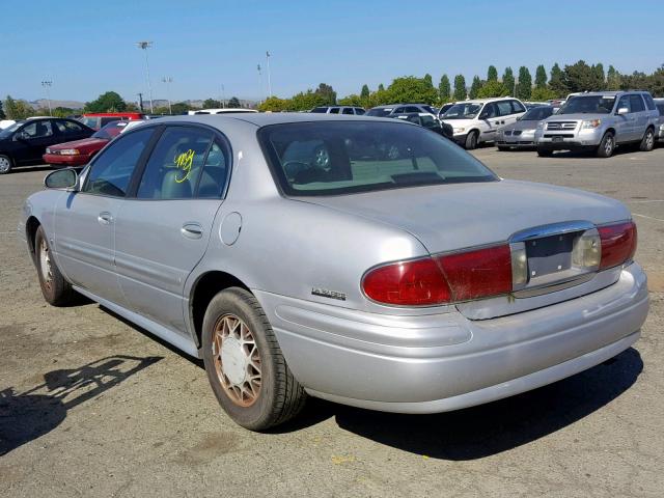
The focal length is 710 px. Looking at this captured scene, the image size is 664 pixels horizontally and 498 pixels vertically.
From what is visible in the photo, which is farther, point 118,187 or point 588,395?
point 118,187

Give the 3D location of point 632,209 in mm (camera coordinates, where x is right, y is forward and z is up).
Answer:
(4168, 9867, 554)

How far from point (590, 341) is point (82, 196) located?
139 inches

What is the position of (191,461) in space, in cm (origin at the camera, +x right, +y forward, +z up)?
(-64, 323, -96)

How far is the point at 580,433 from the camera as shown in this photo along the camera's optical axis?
340cm

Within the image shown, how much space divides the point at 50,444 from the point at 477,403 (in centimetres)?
206

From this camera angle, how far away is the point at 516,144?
21953 mm

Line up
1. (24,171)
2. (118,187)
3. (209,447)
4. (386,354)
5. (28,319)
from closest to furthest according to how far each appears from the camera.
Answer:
(386,354), (209,447), (118,187), (28,319), (24,171)

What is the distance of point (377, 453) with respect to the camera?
10.7ft

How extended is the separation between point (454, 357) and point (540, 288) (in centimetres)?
58

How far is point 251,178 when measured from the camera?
3.52 metres

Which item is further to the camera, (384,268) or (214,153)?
(214,153)

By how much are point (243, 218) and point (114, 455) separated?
126 cm

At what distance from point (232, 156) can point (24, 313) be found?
2967 millimetres

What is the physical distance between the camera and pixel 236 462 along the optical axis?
321 centimetres

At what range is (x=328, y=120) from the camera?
415 cm

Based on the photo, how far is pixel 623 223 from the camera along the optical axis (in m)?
3.49

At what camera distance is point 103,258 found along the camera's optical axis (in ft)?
15.0

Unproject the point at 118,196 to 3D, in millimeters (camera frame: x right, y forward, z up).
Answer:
(-1353, 4512, 332)

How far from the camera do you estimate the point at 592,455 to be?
3.17 m

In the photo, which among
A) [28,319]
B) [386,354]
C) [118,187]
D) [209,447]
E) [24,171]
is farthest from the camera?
[24,171]

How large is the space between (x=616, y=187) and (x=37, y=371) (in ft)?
35.0

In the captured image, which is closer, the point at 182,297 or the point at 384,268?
the point at 384,268
